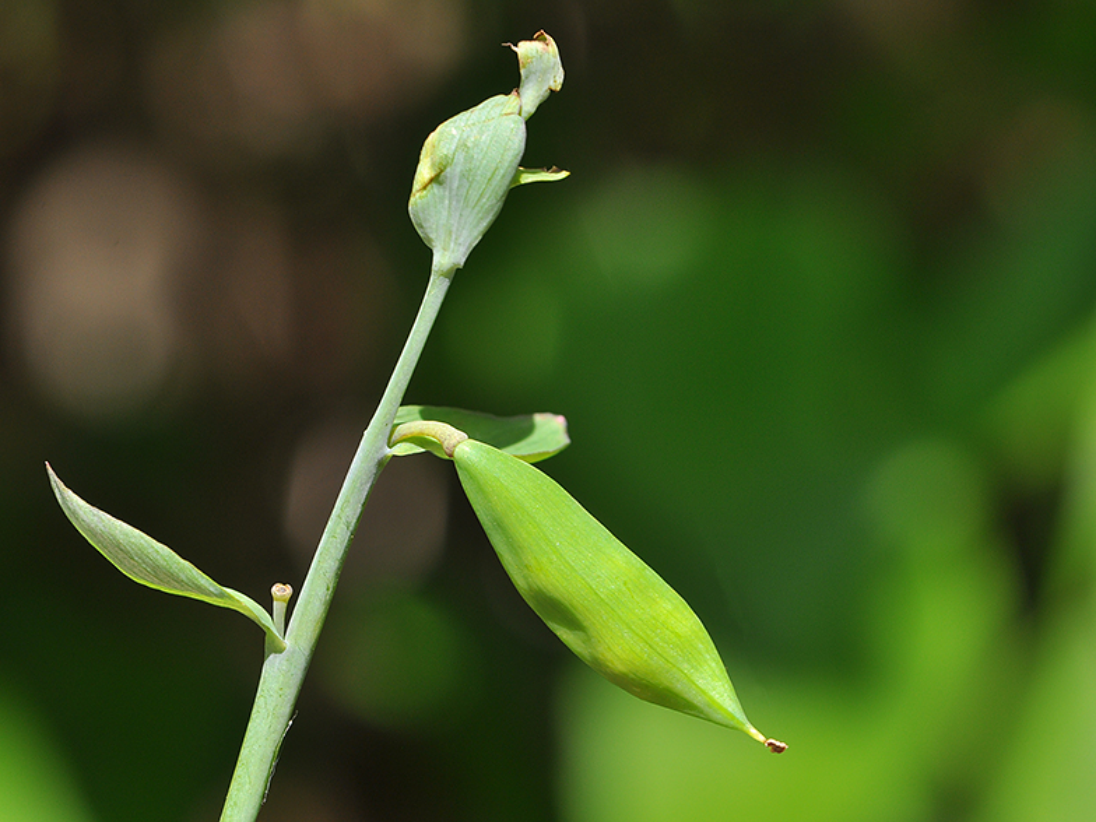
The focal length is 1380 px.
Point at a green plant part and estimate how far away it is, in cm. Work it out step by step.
Position in the image: (596, 590)
Opposite edges: (448, 439), (777, 752)
Size in the image = √((777 − 448)² + (752 − 439)²) = 454 px
Real size ≈ 3.0 cm
Distance from the camera = focal length × real size / size in the image = 1380 × 3.0 / 454 = 9.1 cm
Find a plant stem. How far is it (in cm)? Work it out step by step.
Position in the image: (322, 580)
Opposite edges: (229, 819), (439, 274)
Size in the image = √((439 − 229)² + (819 − 274)²) = 584 px
Real size ≈ 3.9 cm
Distance from the camera = focal length × real size / size in the image = 1380 × 3.9 / 584 = 9.2 cm
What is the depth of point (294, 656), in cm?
9.3
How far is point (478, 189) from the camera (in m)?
0.10
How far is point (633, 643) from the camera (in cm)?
9.0
